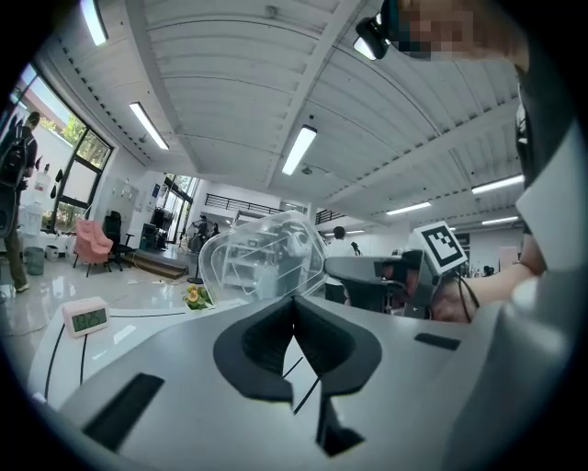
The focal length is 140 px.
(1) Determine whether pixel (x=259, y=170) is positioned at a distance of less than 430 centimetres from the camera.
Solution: yes
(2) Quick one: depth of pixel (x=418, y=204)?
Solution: 243 centimetres
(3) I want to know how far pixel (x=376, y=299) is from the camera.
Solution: 16 centimetres
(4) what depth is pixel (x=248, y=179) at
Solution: 356 centimetres
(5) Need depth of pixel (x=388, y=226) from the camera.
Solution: 458 centimetres
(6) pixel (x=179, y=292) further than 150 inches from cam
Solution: no
